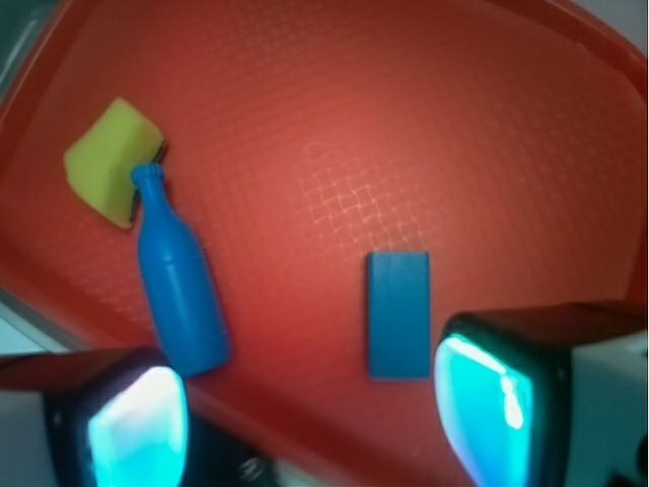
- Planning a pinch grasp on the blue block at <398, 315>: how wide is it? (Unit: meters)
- I'd say 0.031 meters.
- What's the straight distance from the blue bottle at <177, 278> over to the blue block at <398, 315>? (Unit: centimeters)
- Close to 11.1 centimeters.
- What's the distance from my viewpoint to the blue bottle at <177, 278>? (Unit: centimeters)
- About 16.4 centimeters.
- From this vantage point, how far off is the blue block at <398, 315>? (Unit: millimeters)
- It's 169 millimeters away.
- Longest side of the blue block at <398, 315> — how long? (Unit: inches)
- That's around 2.5 inches.
